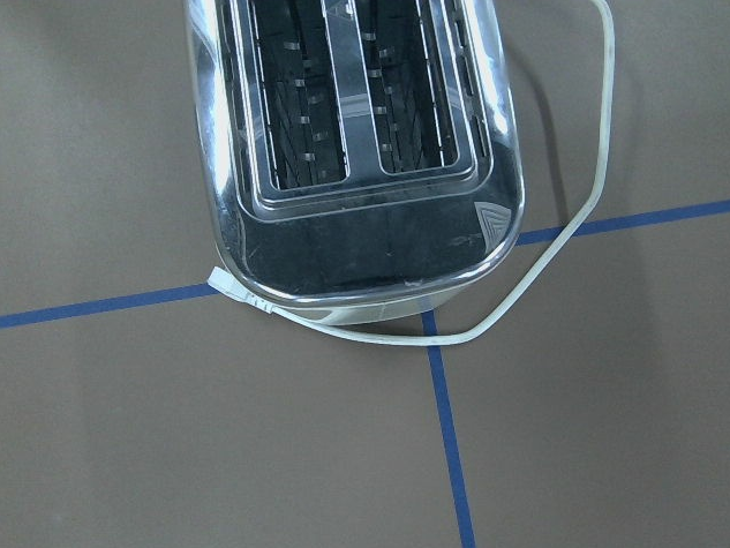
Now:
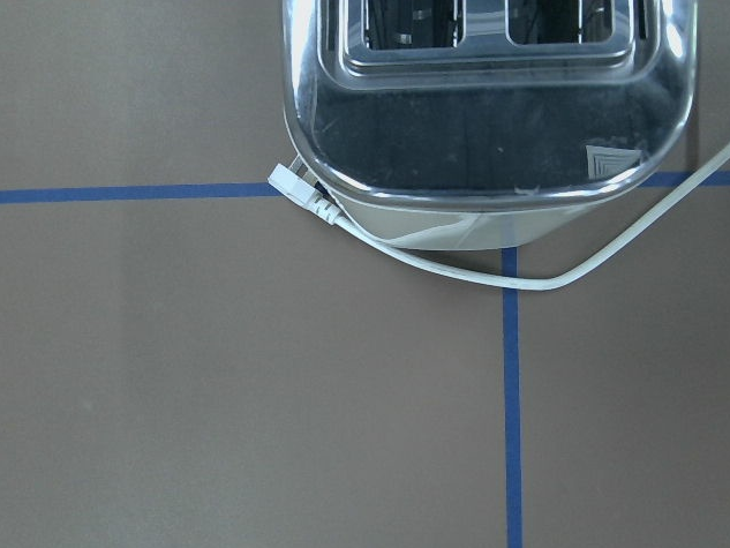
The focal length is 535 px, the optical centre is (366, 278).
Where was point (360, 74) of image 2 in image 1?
[273, 208]
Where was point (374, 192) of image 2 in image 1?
[296, 298]
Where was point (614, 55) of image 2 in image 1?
[462, 173]
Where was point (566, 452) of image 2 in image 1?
[504, 482]
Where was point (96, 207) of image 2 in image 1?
[47, 327]
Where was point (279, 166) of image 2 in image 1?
[216, 269]
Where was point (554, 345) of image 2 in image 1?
[478, 389]
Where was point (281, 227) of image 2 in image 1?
[225, 321]
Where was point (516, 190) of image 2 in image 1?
[405, 284]
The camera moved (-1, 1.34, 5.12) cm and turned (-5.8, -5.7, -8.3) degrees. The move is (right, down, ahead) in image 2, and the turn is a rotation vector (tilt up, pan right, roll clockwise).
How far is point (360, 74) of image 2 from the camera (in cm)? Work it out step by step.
In image 1: (273, 208)
Lens distortion: small
With the camera's turn undone = (273, 208) rotated by (5.8, 5.7, 8.3) degrees = (341, 144)
Parallax in y = 144 - 74 = 70 px
Pixels from centre = 144 - 278 = -134 px
Depth = (focal length * move down - pixels from centre * move ahead) / parallax = (535 * 1.34 - (-134) * 5.12) / 70 = (716.9 - (-686.08)) / 70 = 1402.98 / 70 = 20.0 cm
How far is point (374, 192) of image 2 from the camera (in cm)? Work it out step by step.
In image 1: (296, 298)
Lens distortion: small
With the camera's turn undone = (296, 298) rotated by (5.8, 5.7, 8.3) degrees = (351, 238)
Parallax in y = 238 - 192 = 46 px
Pixels from centre = 238 - 278 = -40 px
Depth = (focal length * move down - pixels from centre * move ahead) / parallax = (535 * 1.34 - (-40) * 5.12) / 46 = (716.9 - (-204.8)) / 46 = 921.7 / 46 = 20.0 cm
